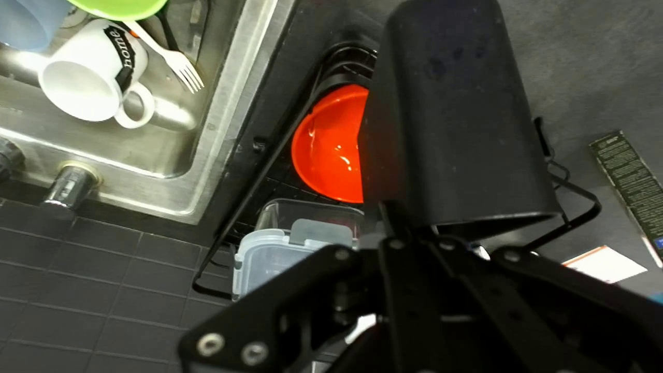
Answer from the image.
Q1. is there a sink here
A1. Yes.

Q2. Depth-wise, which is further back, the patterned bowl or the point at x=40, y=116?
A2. No patterned bowl in view, so I can't say.

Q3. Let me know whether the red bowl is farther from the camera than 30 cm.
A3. Yes.

